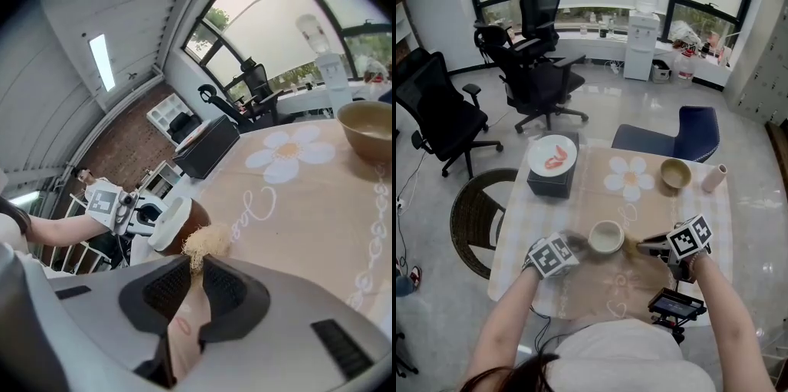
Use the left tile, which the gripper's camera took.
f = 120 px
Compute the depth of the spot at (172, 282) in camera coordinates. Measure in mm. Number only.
73
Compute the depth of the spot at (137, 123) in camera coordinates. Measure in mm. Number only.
2572
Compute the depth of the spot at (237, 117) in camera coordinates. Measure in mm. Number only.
957
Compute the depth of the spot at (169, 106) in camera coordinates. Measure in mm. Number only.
2623
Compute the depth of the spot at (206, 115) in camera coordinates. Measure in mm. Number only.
2815
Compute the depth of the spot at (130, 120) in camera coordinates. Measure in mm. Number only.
2480
